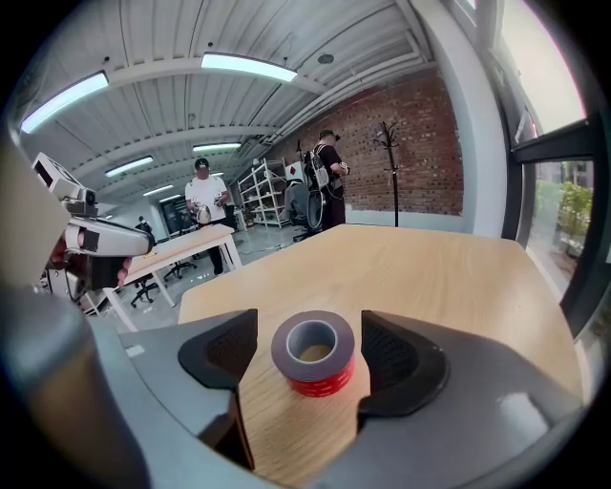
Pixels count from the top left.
1. Does pixel (277, 261) fall at a range of less than 0.3 m from the camera?
No.
2. Does pixel (216, 131) fall at a range of less than 1.7 m from the camera?
No.
3. Does pixel (351, 258) fall at a range of less than 0.6 m from the camera?
Yes.
4. Does pixel (379, 168) fall at a range of less than 4.4 m from the camera?
Yes.
5. Does pixel (432, 183) fall at a range of less than 0.7 m from the camera?
No.
6. Does pixel (248, 221) fall at a range of less than 10 m from the camera?
Yes.
